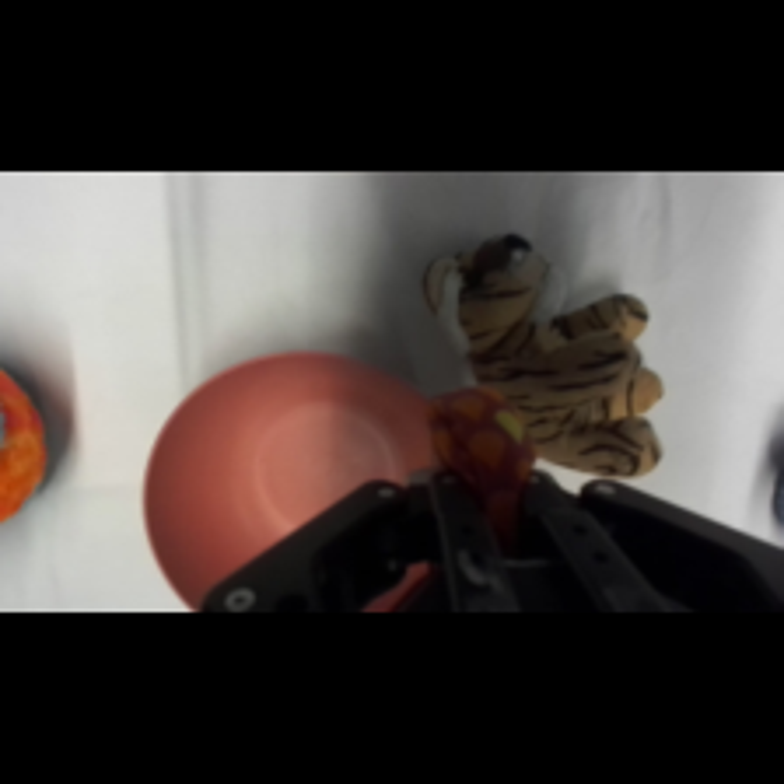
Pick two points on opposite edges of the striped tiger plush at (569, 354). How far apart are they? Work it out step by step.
Physical span: about 12.7 cm
Opposite edges: (483, 247), (657, 462)
Span in pixels = sqrt((657 - 483)^2 + (462 - 247)^2) = 277 px
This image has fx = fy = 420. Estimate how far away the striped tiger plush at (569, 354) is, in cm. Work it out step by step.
Depth = focal length * physical span / span in pixels = 420 * 12.7 / 277 = 19.3 cm
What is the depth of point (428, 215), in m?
0.24
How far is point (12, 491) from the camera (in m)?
0.23
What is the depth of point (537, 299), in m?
0.20
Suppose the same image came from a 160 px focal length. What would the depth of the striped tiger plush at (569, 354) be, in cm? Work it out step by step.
Depth = focal length * physical span / span in pixels = 160 * 12.7 / 277 = 7.3 cm
